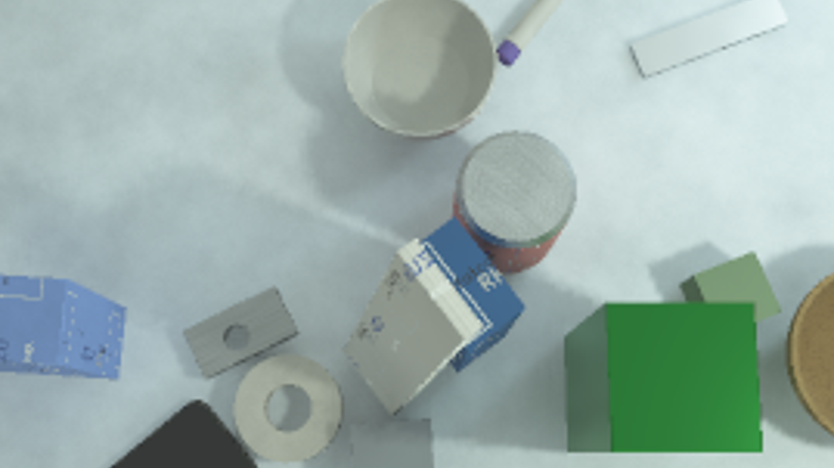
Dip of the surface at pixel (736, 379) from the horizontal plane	0°
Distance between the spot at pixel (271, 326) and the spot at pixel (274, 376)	3.5 centimeters
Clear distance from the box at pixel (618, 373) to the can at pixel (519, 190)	5.2 centimeters
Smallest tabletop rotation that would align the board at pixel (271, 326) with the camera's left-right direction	27°
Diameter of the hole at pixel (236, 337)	1.8 centimeters
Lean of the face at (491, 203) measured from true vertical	90°
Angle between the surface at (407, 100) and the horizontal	0°
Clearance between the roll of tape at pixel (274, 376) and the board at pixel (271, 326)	0.8 centimeters
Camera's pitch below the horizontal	79°
